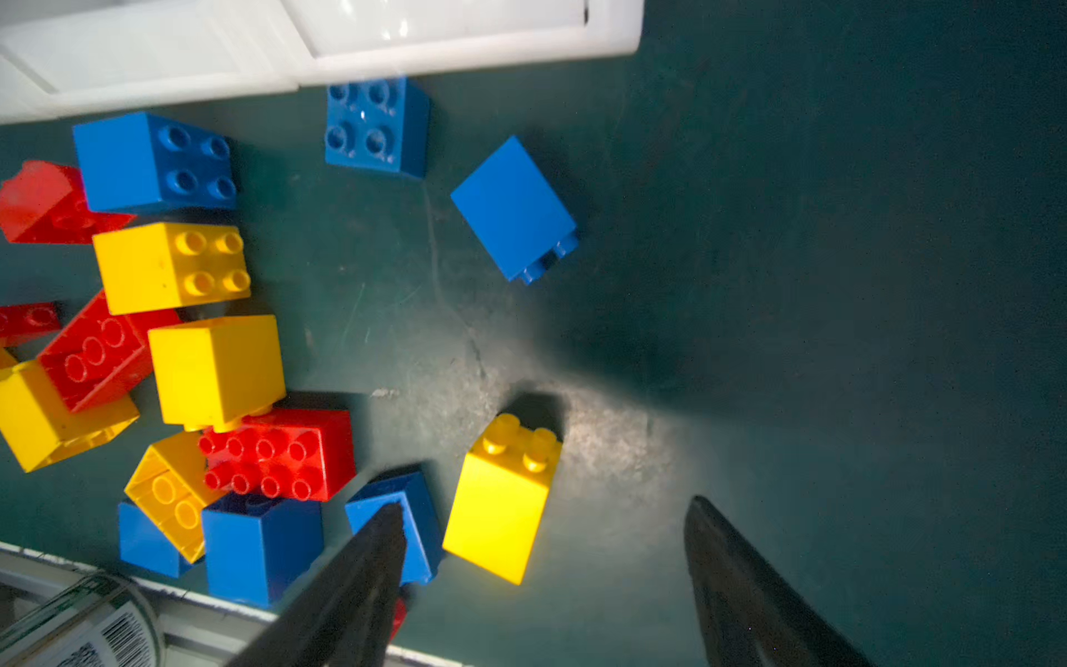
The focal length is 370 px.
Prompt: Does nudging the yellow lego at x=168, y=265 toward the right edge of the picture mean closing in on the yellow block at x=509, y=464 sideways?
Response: yes

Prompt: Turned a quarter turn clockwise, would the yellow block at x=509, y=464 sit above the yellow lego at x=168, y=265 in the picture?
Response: no

